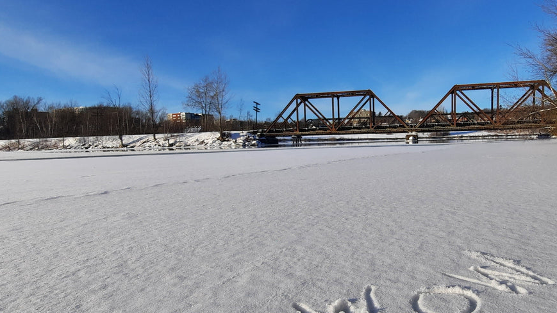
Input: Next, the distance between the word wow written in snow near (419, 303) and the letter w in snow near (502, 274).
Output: 0.58 metres
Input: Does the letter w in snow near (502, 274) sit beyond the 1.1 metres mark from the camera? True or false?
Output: true
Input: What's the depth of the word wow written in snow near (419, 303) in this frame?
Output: 2.05 metres
